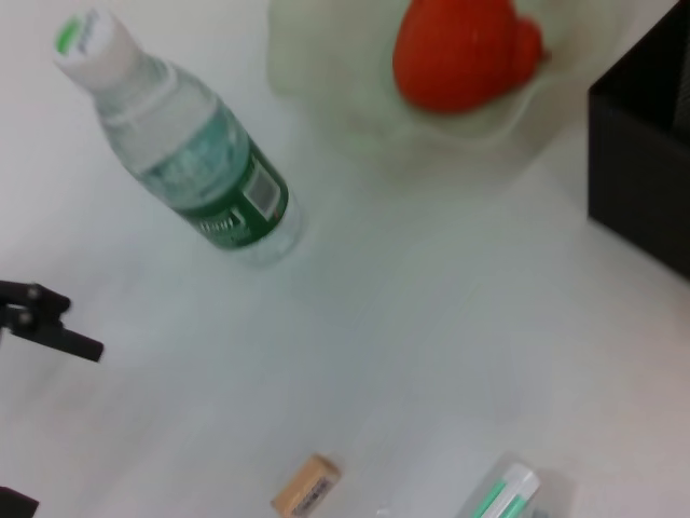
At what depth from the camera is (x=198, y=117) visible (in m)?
0.314

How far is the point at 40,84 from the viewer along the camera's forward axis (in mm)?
562

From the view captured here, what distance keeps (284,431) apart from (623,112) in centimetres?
23.2

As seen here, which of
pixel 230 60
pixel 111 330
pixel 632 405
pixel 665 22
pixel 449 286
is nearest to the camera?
pixel 665 22

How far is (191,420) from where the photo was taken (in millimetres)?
379

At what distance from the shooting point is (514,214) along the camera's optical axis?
372 mm

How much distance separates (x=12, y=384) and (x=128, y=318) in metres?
0.089

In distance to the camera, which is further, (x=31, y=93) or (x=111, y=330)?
(x=31, y=93)

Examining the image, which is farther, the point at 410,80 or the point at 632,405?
the point at 410,80

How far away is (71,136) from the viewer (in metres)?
0.519

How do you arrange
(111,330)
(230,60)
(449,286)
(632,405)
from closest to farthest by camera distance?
(632,405) < (449,286) < (111,330) < (230,60)

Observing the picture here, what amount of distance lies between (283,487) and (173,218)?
0.201m

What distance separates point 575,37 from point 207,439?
1.046ft

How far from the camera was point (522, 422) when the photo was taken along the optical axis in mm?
322

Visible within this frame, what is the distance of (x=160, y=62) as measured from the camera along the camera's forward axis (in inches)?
12.03

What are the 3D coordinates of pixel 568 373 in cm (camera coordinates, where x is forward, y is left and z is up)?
(32.6, -10.7, -5.6)

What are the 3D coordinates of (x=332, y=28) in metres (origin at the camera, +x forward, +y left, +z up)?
(0.449, 0.013, 0.159)

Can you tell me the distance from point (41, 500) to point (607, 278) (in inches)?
13.53

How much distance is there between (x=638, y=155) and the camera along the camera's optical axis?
26.5 centimetres

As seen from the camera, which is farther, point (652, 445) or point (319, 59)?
point (319, 59)

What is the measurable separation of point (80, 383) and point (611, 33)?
391mm

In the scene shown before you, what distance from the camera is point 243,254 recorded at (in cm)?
39.2

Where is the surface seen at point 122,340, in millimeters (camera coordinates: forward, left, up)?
(418, 146, -51)
